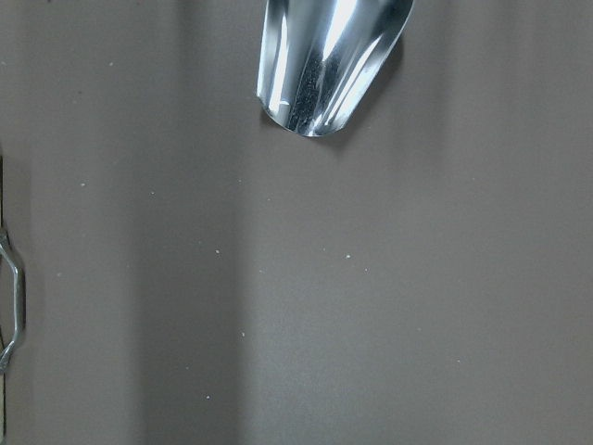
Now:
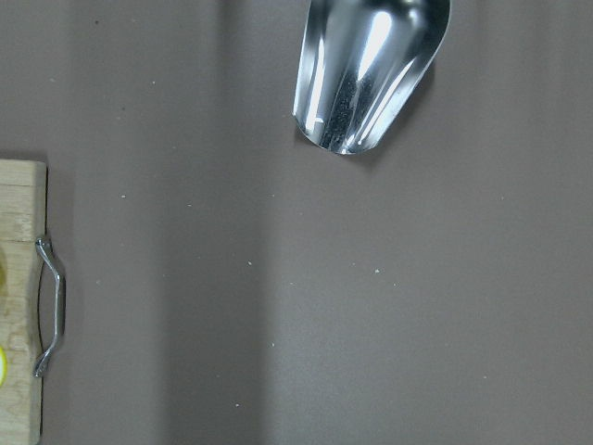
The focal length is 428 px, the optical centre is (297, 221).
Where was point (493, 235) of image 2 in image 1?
[464, 217]
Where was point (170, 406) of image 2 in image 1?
[138, 400]
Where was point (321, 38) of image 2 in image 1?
[284, 15]
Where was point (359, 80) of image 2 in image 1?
[325, 59]
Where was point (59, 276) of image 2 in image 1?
[17, 269]
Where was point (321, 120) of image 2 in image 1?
[286, 102]
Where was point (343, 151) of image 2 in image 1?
[310, 133]
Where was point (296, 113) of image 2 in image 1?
[260, 94]
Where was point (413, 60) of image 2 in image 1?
[380, 37]
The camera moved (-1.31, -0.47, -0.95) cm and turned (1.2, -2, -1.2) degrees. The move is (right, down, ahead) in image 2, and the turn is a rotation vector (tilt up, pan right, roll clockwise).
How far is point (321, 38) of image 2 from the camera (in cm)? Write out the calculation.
Match in image 1: (284, 15)
Lens distortion: small
Without the rotation = (284, 15) rotated by (-1.2, 2, 1.2) degrees = (303, 26)
Shift in x = 303 - 321 = -18 px
Pixels from centre = 303 - 297 = 6 px
Depth = (focal length · move right - pixels from centre · move ahead) / shift = (428 · (-1.31) - 6 · (-0.95)) / (-18) = (-560.68 - (-5.7)) / (-18) = -554.98 / (-18) = 30.8 cm
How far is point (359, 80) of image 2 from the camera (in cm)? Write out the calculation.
Match in image 1: (325, 59)
Lens distortion: small
Without the rotation = (325, 59) rotated by (-1.2, 2, 1.2) degrees = (343, 69)
Shift in x = 343 - 359 = -16 px
Pixels from centre = 343 - 297 = 46 px
Depth = (focal length · move right - pixels from centre · move ahead) / shift = (428 · (-1.31) - 46 · (-0.95)) / (-16) = (-560.68 - (-43.7)) / (-16) = -516.98 / (-16) = 32.3 cm
